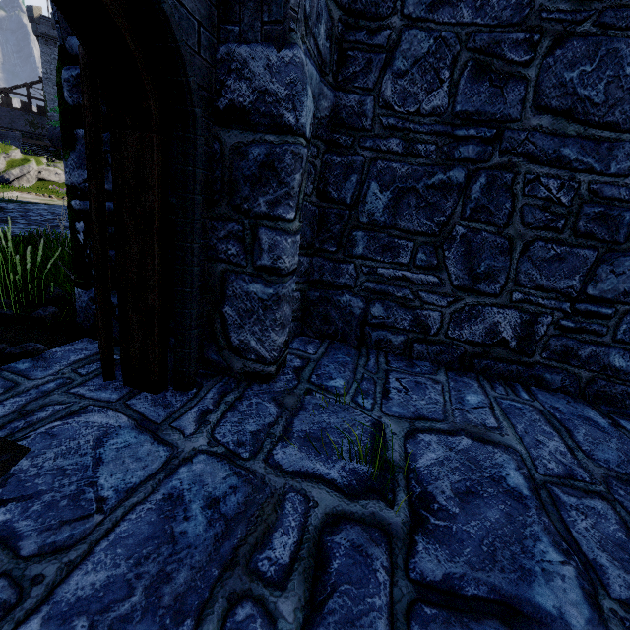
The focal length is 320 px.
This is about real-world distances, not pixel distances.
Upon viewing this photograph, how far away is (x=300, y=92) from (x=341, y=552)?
10.1ft

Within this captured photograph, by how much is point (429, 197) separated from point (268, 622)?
13.0 feet

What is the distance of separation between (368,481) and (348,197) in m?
3.22

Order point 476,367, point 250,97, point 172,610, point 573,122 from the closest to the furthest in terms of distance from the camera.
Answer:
1. point 172,610
2. point 250,97
3. point 573,122
4. point 476,367

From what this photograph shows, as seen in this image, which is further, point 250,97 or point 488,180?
point 488,180

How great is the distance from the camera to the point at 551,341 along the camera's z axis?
3.84 m

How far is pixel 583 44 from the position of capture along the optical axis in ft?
10.1

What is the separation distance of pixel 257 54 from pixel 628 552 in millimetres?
4181

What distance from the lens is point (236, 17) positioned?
2.33m

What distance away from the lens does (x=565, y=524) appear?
2072 millimetres

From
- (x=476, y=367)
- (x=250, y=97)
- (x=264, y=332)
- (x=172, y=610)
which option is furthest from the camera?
(x=476, y=367)

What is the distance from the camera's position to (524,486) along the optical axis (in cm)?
234

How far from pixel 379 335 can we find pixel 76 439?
341 centimetres

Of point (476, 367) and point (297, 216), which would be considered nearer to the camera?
point (297, 216)

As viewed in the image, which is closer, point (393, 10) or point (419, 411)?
point (419, 411)

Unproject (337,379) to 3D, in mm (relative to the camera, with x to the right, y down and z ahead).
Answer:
(245, 713, 3482)

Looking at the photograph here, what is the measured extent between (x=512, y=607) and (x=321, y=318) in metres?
3.38

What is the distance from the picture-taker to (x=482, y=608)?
1525 mm

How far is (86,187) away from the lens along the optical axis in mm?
3059

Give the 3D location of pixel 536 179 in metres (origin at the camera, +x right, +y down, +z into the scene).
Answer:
(2.44, -1.49, 3.46)

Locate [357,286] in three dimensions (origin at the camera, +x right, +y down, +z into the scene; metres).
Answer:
(0.58, -0.38, 4.27)

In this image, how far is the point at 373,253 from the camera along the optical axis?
162 inches

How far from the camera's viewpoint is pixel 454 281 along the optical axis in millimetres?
3945
